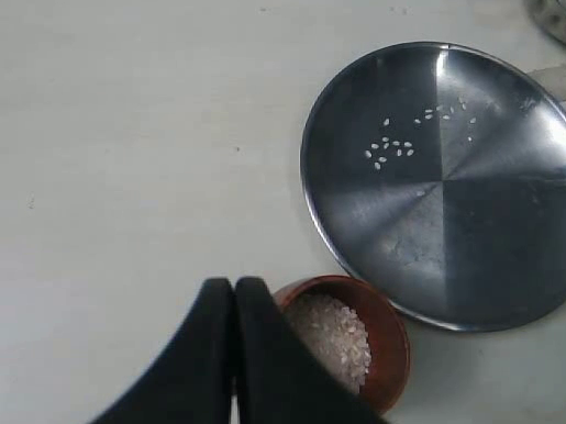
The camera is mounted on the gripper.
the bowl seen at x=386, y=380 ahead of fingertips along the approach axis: 122 mm
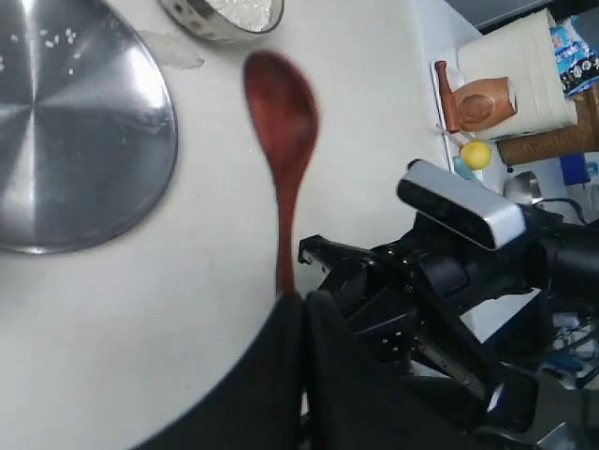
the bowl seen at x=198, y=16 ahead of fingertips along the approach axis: 307 mm
